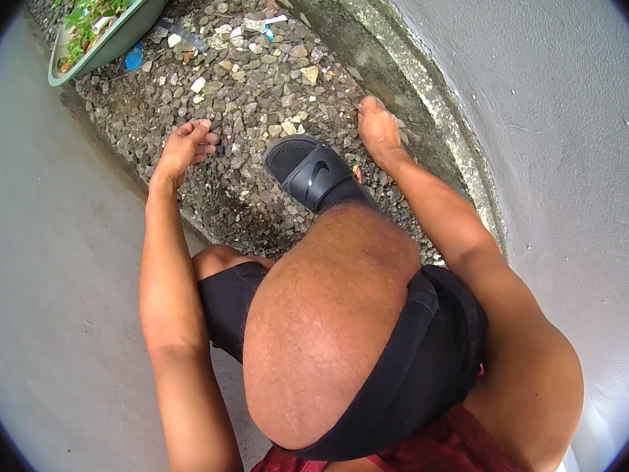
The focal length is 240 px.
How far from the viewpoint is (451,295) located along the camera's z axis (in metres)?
0.150

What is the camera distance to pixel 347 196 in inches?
18.52

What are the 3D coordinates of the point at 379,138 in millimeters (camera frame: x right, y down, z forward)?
(112, -170, 388)

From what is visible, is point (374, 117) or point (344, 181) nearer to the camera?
point (374, 117)

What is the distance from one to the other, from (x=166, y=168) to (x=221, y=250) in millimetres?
143

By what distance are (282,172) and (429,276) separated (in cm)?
34.1

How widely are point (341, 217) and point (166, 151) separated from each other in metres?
0.285

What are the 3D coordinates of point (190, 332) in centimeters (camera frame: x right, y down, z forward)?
(-13.8, 10.7, 22.8)

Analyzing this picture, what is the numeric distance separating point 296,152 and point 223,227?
238 millimetres

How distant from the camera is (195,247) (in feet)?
1.518

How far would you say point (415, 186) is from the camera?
0.348 metres

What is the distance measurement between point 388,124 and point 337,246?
0.326 metres

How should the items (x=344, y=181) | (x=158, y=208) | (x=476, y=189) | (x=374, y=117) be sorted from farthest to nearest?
(x=344, y=181) → (x=374, y=117) → (x=476, y=189) → (x=158, y=208)

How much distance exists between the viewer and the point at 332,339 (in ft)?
0.325

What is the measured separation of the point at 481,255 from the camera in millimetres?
249

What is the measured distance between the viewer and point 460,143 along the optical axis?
0.942 feet

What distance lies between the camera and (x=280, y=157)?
437 millimetres

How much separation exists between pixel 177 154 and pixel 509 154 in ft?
1.431

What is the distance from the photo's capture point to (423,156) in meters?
0.415

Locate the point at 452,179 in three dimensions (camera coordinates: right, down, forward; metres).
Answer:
(0.242, -0.098, 0.368)

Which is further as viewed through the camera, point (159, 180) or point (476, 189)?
point (476, 189)

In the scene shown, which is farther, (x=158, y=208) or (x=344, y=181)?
(x=344, y=181)

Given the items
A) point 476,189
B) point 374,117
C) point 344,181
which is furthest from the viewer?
point 344,181
